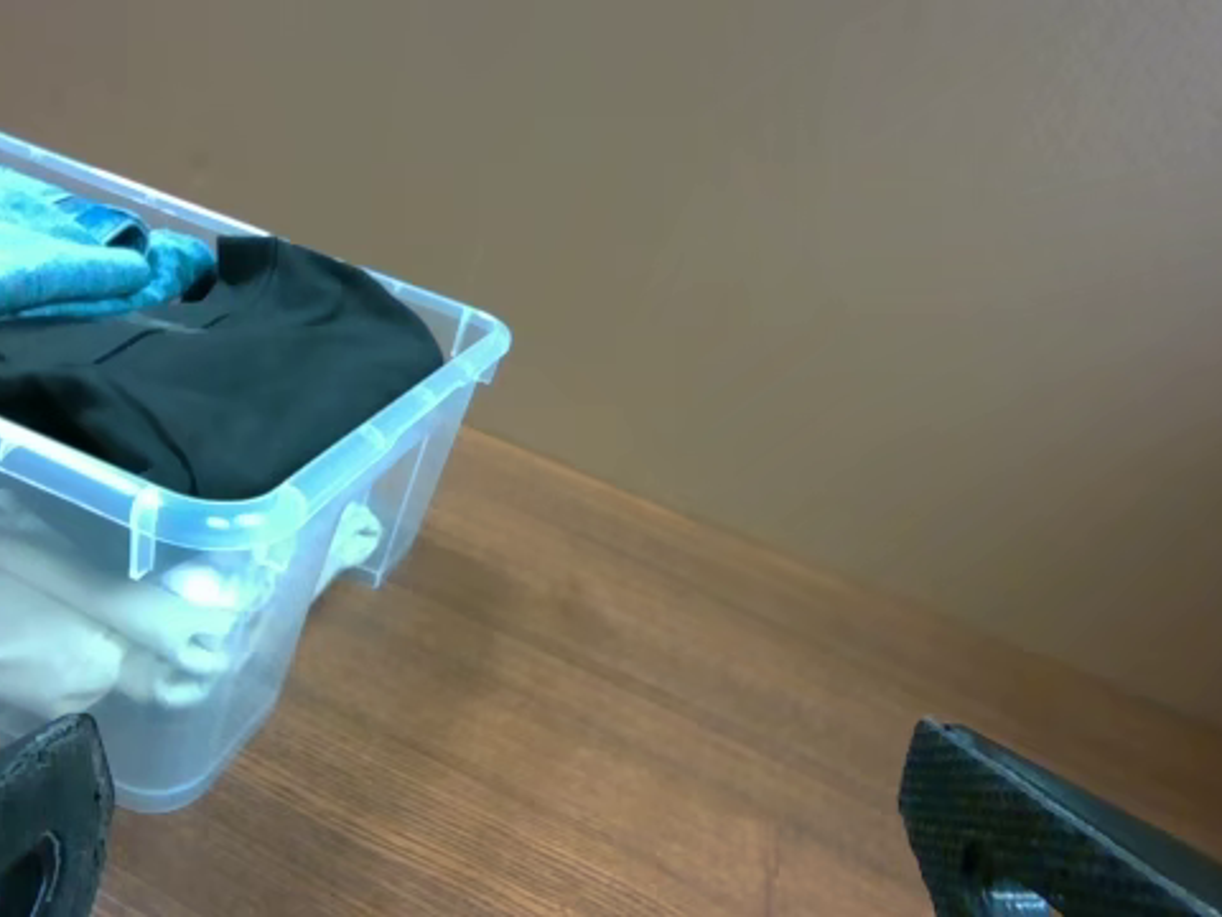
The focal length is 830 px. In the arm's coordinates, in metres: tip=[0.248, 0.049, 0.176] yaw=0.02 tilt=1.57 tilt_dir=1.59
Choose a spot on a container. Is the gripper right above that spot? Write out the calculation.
Container: pixel (210, 561)
Where the gripper would land: below the picture
Gap right in the picture ≈ -0.070 m
Gap up in the picture ≈ 0.123 m
Picture right, in the arm's axes = (cos(yaw), sin(yaw)) = (cos(0.02), sin(0.02)) = (1.000, 0.020)
Picture up, in the arm's axes = (-sin(yaw), cos(yaw)) = (-0.020, 1.000)
Move = gap right × picture right + gap up × picture up = -0.070 × (1.000, 0.020) + 0.123 × (-0.020, 1.000) = (-0.072, 0.122) m
Target = tip + move = (0.248, 0.049) + (-0.072, 0.122) = (0.176, 0.171) m
Length of the move = √((-0.072)² + 0.122²) = 0.142 m
Lined up (within 0.02 m)? 0.142 ≥ 0.02, so no
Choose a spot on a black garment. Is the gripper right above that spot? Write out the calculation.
Black garment: pixel (210, 390)
Where the gripper would land: below the picture
Gap right in the picture ≈ -0.105 m
Gap up in the picture ≈ 0.221 m
Picture right, in the arm's axes = (cos(yaw), sin(yaw)) = (cos(0.02), sin(0.02)) = (1.000, 0.020)
Picture up, in the arm's axes = (-sin(yaw), cos(yaw)) = (-0.020, 1.000)
Move = gap right × picture right + gap up × picture up = -0.105 × (1.000, 0.020) + 0.221 × (-0.020, 1.000) = (-0.109, 0.219) m
Target = tip + move = (0.248, 0.049) + (-0.109, 0.219) = (0.139, 0.268) m
Length of the move = √((-0.109)² + 0.219²) = 0.245 m
Lined up (within 0.02 m)? 0.245 ≥ 0.02, so no
